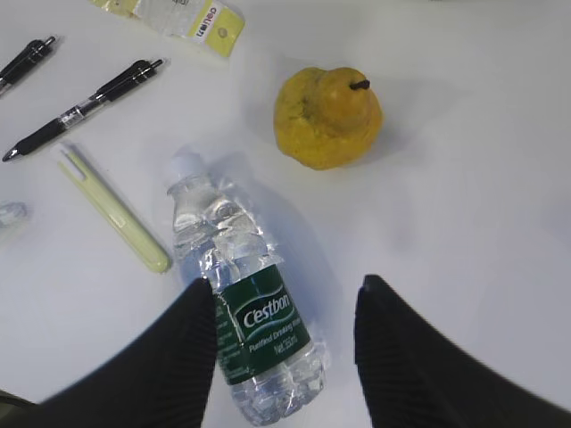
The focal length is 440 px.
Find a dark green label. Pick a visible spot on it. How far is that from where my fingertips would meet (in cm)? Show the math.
Where the fingertips would meet: at (282, 288), depth ~ 12.1 cm
Dark green label: at (262, 332), depth ~ 26.2 cm
Forward = object depth - fingertip depth = 26.2 - 12.1 = 14.1 cm
Right of the fingertips ~ -1.3 cm
Down from the fingertips ~ 5.5 cm
Total distance = sqrt(forward**2 + right**2 + down**2) = sqrt(14.1**2 + (-1.3)**2 + 5.5**2) = 15.2 cm
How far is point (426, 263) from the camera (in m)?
0.310
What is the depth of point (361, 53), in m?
0.333
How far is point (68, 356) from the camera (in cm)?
33.2
